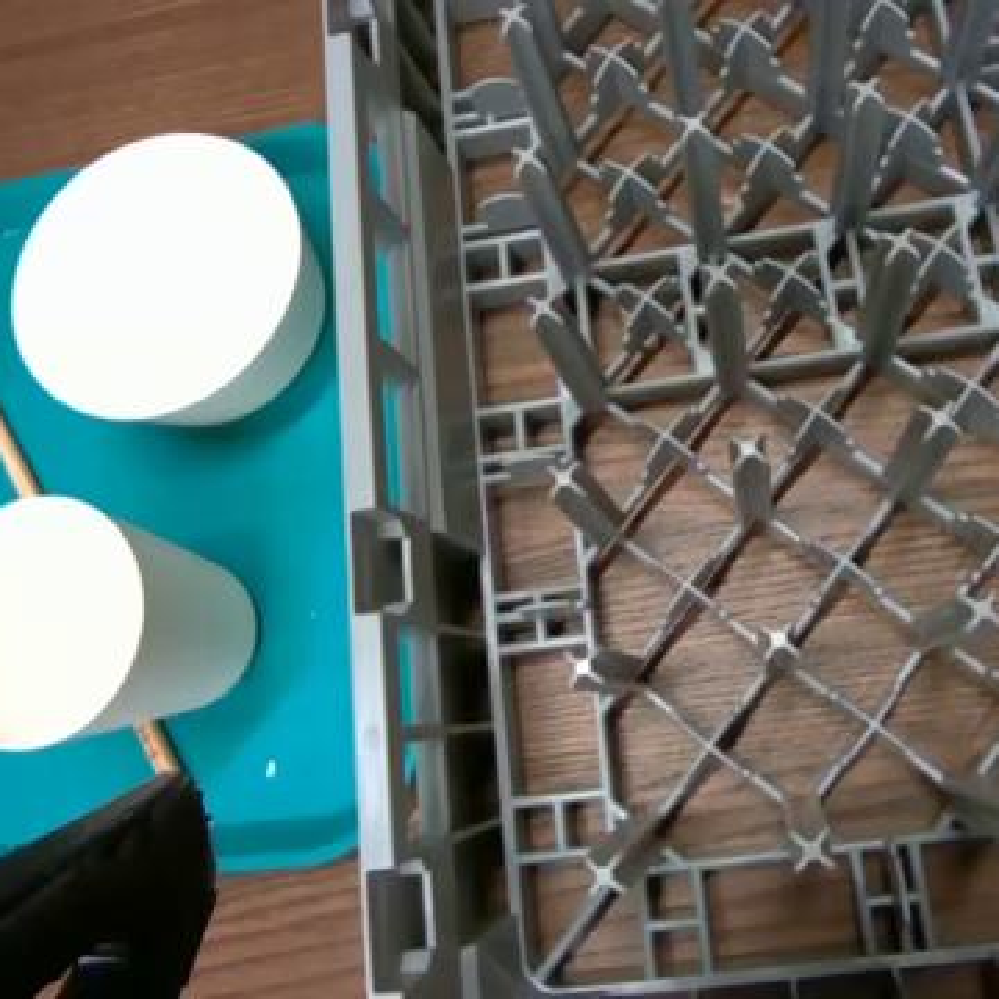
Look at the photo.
### if the hand moves 6 inches straight ahead, does it still fall short of the white bowl at 165,276
Yes or no?
yes

### if the hand moves 10 inches straight ahead, does it still fall short of the cup at 62,625
Yes or no?
no

### How far above or below the gripper's pointing line does the white bowl at 165,276 sit in the in-hand camera? Measure in inches.
0.2 inches up

### sideways offset the cup at 62,625 vs gripper
Measure in inches.
7.1 inches left

### How far do I need to slide sideways to line up with the white bowl at 165,276? Measure in inches.
7.3 inches left

